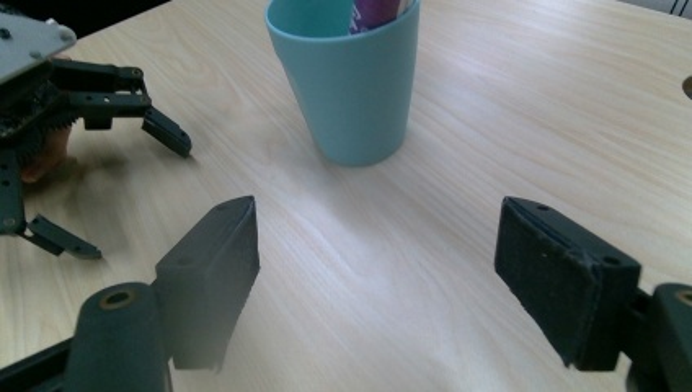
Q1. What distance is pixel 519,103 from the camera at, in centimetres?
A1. 27.2 centimetres

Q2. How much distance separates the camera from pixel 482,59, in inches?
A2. 12.3 inches

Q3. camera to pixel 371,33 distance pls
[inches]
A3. 6.6 inches

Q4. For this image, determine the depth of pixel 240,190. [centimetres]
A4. 25.5 centimetres

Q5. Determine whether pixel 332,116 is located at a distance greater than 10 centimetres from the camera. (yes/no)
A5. yes

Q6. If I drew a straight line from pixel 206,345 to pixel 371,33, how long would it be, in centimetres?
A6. 15.1 centimetres

